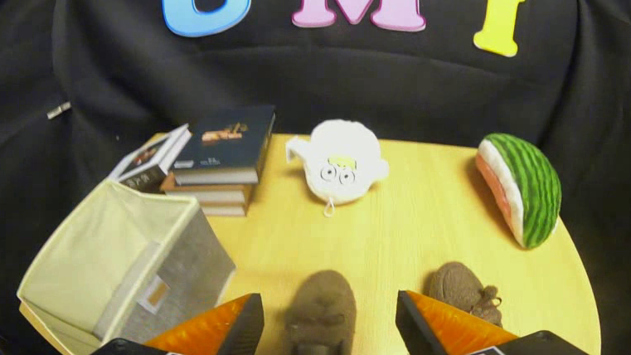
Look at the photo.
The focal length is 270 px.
* **camera-nearest of pixel (x=187, y=184) and pixel (x=128, y=62):** Pixel (x=187, y=184)
* **camera-nearest of pixel (x=238, y=57) and pixel (x=421, y=12):** Pixel (x=421, y=12)
* **pixel (x=465, y=250) depth from viewpoint:** 39.1 cm
* **viewer distance to pixel (x=526, y=128):** 73.4 cm
* **camera range to pixel (x=506, y=337):** 6.7 cm
* **est. distance pixel (x=465, y=250) to pixel (x=128, y=62):** 107.9 cm
